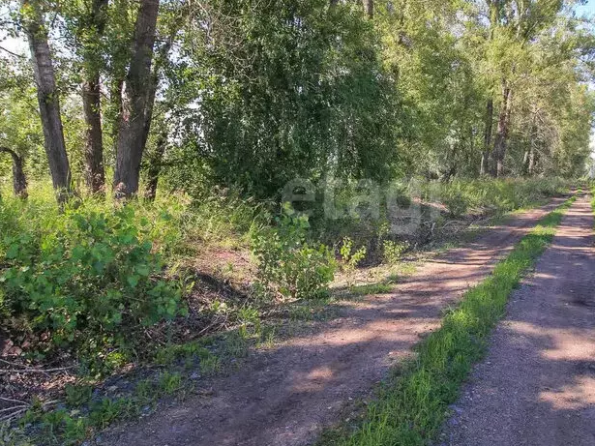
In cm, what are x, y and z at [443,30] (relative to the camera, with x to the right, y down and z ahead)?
(551, -725, 1607)

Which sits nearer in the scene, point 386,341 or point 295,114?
point 386,341

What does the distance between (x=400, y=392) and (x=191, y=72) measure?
7590 millimetres

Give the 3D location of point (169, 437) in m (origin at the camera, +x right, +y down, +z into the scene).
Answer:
(-0.88, 1.53, 3.52)

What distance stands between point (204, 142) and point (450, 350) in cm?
716

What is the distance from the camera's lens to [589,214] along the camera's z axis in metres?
19.9

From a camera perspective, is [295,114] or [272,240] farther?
[295,114]

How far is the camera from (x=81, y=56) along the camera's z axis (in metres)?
8.14

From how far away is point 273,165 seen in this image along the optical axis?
9.71 metres

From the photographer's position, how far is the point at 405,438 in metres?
3.20

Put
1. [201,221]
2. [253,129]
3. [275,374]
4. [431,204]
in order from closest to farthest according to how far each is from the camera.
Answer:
1. [275,374]
2. [201,221]
3. [253,129]
4. [431,204]

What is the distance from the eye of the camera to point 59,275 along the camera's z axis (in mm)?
4381

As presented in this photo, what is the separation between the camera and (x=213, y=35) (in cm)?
925

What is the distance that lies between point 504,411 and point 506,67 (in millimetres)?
22155

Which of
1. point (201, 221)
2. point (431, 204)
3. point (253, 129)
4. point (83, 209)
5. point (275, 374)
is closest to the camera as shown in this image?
point (275, 374)

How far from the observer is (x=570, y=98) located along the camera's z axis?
2529cm

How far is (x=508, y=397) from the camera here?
3.78m

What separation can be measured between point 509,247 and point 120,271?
930 centimetres

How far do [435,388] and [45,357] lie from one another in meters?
3.52

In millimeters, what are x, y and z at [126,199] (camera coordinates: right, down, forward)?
(-2942, -435, 8502)

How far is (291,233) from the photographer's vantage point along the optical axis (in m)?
6.82

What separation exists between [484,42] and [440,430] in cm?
2228
